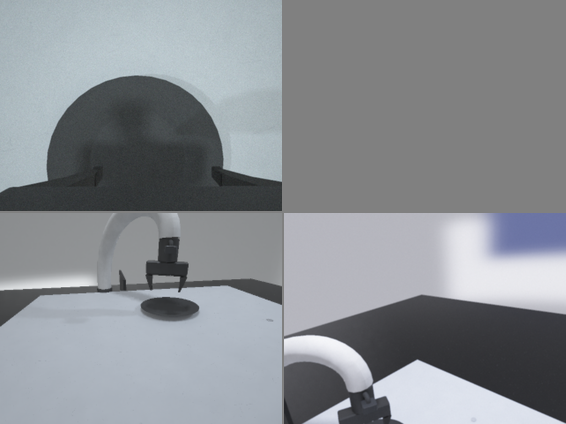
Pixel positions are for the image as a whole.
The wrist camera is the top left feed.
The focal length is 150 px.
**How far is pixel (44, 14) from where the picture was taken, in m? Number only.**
0.232

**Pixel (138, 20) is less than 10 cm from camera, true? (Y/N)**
N

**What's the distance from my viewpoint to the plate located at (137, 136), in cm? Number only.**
22.1

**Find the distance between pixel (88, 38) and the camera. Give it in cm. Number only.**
23.0

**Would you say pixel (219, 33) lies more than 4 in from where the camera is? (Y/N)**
Y

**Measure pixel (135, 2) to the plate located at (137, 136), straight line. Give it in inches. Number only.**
8.0

